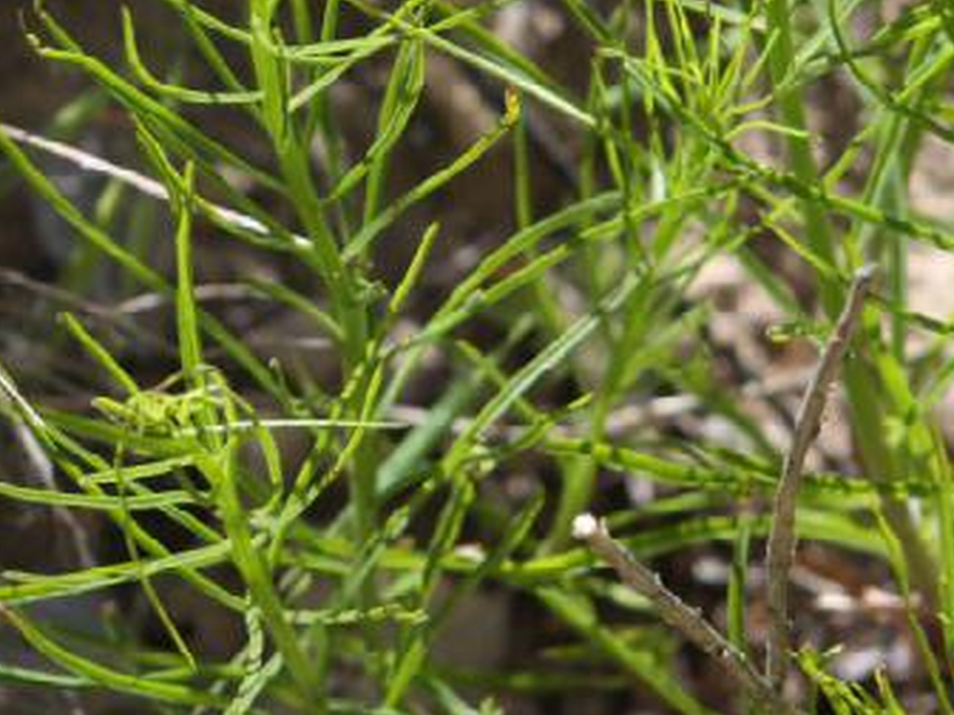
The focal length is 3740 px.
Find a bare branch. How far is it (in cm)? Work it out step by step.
Pixel: (793, 478)
Opposite edges: (770, 688), (861, 268)
Span in pixels = sqrt((861 - 770)^2 + (688 - 268)^2) = 430 px
True span ≈ 6.8 cm
Distance from the camera = focal length * true span / span in pixels = 3740 * 6.8 / 430 = 59.1 cm
